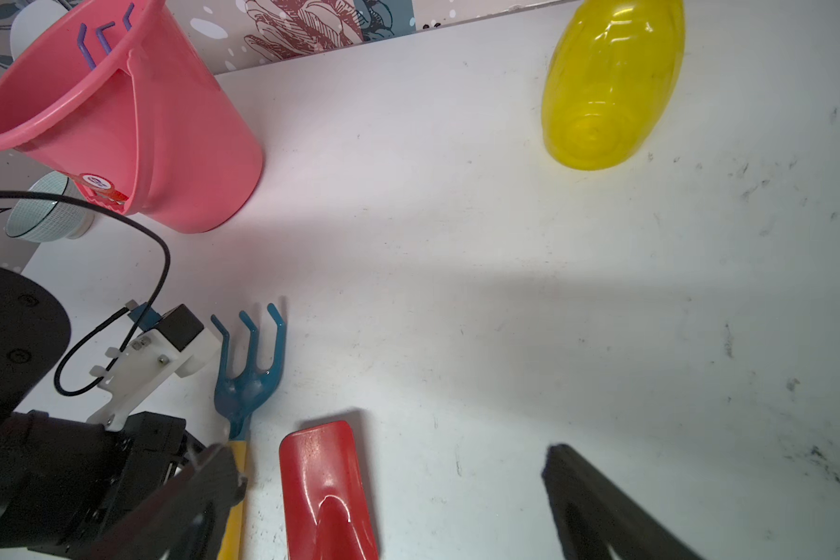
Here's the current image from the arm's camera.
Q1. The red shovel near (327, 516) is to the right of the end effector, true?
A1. No.

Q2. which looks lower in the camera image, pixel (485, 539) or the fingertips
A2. Pixel (485, 539).

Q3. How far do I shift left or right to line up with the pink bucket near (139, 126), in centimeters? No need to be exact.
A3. 21 centimeters to the left.

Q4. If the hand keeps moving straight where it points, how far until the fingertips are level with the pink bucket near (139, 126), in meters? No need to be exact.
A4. Approximately 0.22 meters.

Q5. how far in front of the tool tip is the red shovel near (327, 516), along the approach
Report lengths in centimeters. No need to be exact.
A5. Approximately 7 centimeters.

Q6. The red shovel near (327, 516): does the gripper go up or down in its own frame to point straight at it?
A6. Down.

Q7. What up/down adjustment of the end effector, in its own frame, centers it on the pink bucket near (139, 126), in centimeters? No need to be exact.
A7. 8 centimeters up.

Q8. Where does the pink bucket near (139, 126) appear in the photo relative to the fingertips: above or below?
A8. Above.

